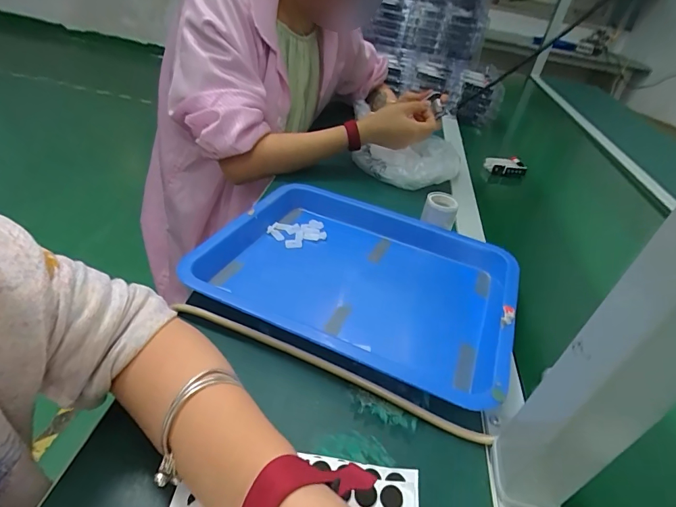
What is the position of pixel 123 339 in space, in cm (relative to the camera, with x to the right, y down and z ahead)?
(-14.3, 5.7, 27.2)

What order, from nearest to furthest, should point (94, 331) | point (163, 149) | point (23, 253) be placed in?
point (23, 253)
point (94, 331)
point (163, 149)

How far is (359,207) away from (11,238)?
39.8cm

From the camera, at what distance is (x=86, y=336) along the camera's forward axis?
256mm

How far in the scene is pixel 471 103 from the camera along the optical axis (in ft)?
3.30

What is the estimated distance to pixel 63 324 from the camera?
0.24m

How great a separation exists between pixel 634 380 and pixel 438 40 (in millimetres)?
1266

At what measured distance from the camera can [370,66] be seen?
3.154ft

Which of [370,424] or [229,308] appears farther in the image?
[229,308]

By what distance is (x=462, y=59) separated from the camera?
4.124 feet

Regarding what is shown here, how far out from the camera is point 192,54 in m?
0.62

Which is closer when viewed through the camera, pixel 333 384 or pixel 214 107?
pixel 333 384

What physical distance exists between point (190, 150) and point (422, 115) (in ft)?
1.39

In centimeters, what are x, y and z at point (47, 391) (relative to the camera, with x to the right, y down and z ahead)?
(-18.5, 8.8, 26.0)

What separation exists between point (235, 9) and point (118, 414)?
593mm

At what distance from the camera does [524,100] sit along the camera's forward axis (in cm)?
197.8

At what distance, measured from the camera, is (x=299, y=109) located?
2.728 ft

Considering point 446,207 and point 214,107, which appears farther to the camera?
point 214,107

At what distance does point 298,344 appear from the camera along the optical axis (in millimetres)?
378

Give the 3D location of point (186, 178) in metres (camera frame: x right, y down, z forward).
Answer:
(-0.282, -0.141, 0.763)

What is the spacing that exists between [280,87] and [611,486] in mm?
874

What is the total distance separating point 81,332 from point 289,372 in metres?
0.17

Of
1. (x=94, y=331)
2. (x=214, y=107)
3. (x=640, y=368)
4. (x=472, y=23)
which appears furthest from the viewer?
(x=472, y=23)
